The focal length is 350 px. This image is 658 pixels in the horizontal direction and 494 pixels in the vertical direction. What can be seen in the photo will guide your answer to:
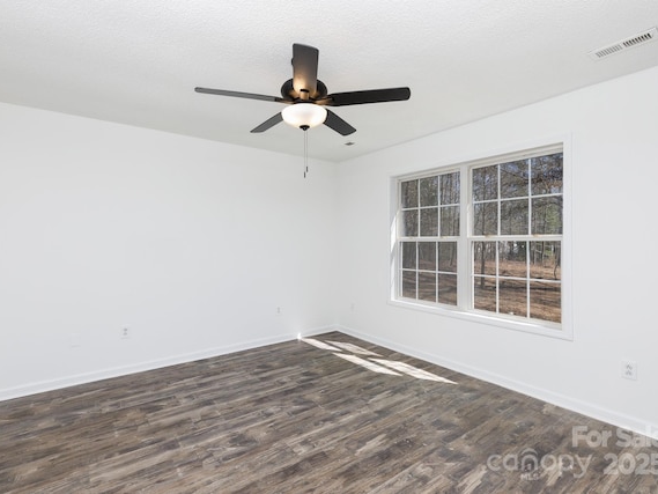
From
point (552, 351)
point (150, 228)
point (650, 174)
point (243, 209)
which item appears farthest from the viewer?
point (243, 209)

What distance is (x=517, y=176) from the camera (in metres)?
3.50

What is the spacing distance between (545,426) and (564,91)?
8.84 ft

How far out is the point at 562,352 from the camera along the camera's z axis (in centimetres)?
304

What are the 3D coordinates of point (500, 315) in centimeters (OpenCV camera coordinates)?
(174, 70, 362)

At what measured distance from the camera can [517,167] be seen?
11.5ft

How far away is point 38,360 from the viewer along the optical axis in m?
3.24

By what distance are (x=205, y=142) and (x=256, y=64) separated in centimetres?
204

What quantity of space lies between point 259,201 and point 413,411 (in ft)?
10.2

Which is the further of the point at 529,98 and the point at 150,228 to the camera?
the point at 150,228

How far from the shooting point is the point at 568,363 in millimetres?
3001

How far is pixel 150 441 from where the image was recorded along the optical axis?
247cm

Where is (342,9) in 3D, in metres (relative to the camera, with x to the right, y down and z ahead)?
(0.07, -1.28, 1.89)

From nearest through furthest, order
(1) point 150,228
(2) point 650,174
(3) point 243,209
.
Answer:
(2) point 650,174, (1) point 150,228, (3) point 243,209

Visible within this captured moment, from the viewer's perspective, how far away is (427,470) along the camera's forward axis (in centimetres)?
219

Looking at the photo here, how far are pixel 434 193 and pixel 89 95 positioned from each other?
3.65m

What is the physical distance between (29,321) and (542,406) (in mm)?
4667

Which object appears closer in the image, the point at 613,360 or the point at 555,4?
the point at 555,4

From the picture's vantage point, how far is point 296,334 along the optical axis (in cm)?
504

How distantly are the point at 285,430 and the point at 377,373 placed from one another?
142 centimetres

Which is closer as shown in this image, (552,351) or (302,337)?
(552,351)

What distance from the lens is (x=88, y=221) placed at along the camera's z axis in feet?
11.4

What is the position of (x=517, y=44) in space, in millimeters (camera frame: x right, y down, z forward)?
(1188, -1281, 2242)
